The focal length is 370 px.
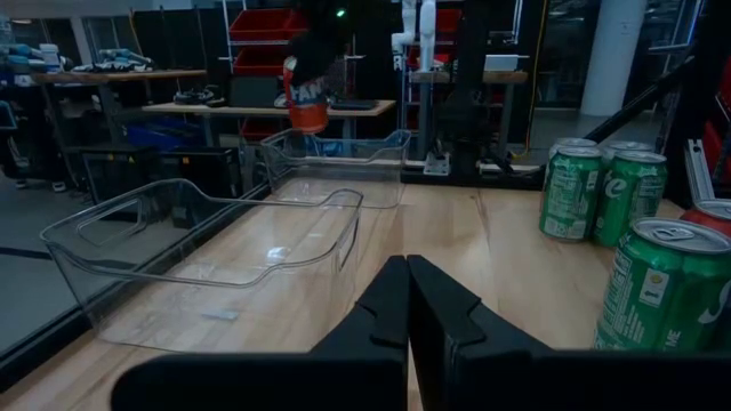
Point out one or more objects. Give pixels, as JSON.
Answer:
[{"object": "held can", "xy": [306, 110]}]

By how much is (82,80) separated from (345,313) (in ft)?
12.18

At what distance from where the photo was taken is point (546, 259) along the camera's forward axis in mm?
471

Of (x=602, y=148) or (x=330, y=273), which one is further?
(x=602, y=148)

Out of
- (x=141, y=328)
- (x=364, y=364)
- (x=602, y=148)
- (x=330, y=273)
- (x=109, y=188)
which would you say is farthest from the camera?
(x=109, y=188)

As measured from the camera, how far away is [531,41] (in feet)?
12.33

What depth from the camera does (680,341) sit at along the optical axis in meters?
0.25

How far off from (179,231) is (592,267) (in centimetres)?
52.5

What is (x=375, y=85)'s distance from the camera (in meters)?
3.70

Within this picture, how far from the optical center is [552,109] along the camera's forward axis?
479.2 cm

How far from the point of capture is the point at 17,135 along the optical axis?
3603 millimetres

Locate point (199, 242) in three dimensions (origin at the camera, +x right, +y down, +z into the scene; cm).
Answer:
(-23.5, 4.5, 51.4)

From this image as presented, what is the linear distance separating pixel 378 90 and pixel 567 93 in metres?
2.66

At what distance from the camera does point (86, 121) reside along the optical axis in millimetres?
3442

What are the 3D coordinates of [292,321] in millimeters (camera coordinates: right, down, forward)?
(-74, 110, 364)

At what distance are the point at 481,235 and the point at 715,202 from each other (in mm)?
264

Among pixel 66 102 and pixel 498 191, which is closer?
pixel 498 191

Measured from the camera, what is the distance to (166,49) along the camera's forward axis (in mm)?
4159
